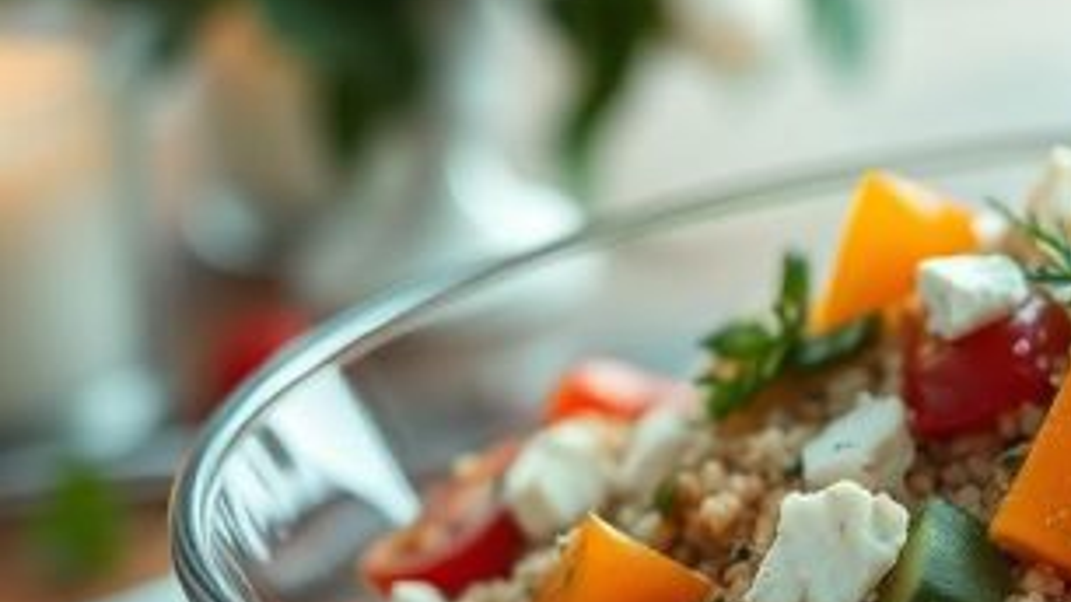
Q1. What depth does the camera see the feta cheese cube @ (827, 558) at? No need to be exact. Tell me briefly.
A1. Somewhere near 56 cm.

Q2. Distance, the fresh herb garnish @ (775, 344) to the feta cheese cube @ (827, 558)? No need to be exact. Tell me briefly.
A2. ~7 cm

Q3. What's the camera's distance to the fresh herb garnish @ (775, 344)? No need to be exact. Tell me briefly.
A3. 62 cm from the camera.

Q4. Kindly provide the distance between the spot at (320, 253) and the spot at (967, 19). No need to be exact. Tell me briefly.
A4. About 24 cm.

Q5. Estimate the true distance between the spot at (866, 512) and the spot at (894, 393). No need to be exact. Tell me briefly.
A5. Roughly 5 cm in a straight line.

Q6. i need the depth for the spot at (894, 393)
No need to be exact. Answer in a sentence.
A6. It's roughly 61 cm from the lens.

